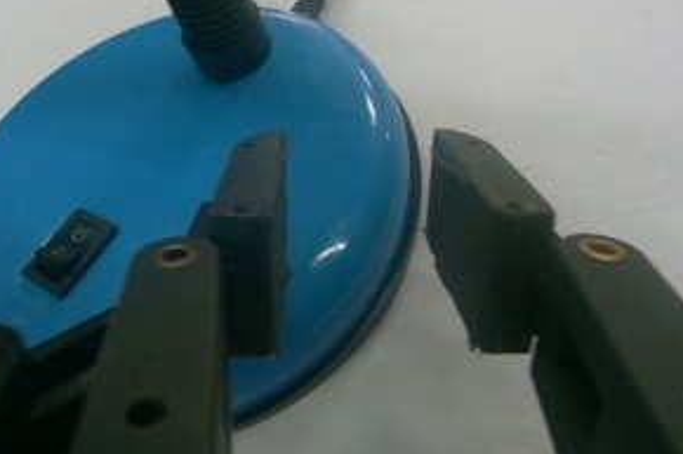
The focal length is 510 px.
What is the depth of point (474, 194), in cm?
7.9
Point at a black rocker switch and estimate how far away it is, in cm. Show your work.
Pixel: (64, 257)
Opposite edges: (43, 285), (93, 217)
Size in pixels = sqrt((93 - 43)**2 + (285 - 217)**2) = 84 px
Physical size ~ 1.9 cm
Depth = focal length * physical size / size in pixels = 510 * 1.9 / 84 = 11.5 cm
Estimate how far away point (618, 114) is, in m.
0.148
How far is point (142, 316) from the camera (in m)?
0.060
